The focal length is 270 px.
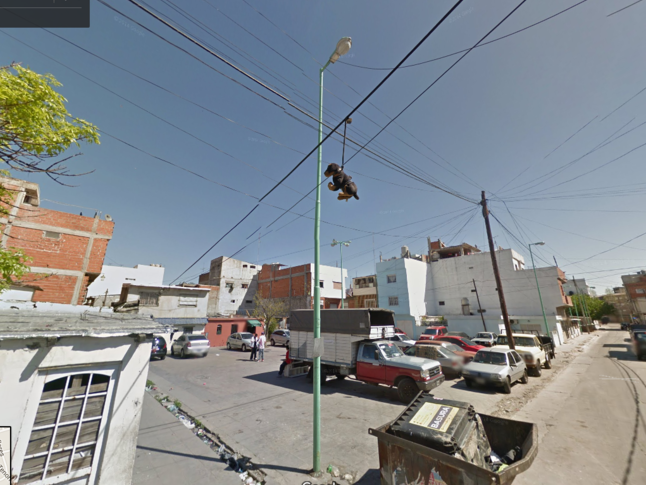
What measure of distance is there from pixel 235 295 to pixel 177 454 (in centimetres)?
4112

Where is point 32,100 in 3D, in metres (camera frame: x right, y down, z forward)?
(-5.06, -2.48, 4.67)

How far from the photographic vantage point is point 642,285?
57966 millimetres

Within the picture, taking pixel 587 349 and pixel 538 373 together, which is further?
pixel 587 349

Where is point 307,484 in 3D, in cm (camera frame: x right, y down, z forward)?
(-28, 441, 500)

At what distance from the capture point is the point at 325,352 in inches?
490

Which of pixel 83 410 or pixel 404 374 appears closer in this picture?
pixel 83 410

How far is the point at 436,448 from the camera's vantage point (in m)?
3.67

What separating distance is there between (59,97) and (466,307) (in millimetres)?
42858

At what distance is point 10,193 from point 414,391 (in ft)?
39.8

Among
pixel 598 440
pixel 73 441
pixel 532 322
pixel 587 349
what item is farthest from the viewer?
pixel 532 322

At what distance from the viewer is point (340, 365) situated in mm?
11815

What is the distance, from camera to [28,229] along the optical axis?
18922 millimetres

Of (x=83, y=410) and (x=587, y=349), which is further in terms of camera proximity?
(x=587, y=349)

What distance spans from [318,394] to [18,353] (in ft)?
15.6

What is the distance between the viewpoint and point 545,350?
17.5 metres

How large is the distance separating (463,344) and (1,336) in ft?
65.7

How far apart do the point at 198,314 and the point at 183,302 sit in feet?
6.72

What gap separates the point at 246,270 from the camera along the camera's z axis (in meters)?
48.9

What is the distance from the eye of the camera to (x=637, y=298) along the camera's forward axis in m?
56.0

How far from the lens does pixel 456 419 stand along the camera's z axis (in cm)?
402

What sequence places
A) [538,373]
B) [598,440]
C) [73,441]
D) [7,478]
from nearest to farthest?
1. [7,478]
2. [73,441]
3. [598,440]
4. [538,373]

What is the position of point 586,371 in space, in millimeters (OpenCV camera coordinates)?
(14830, 7236, 14824)
